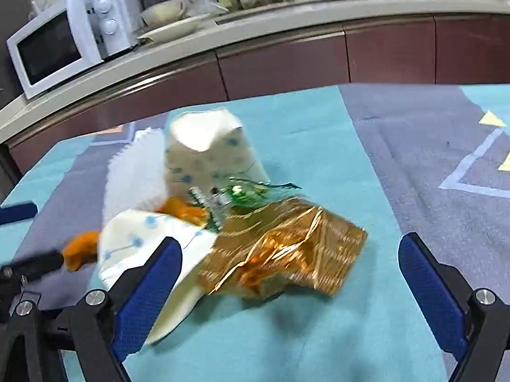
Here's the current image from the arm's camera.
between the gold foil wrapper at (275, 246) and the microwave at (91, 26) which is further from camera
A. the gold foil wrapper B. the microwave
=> B. the microwave
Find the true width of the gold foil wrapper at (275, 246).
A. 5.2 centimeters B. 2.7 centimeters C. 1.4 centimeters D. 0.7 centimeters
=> A. 5.2 centimeters
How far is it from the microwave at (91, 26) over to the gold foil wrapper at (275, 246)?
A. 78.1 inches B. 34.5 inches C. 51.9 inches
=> B. 34.5 inches
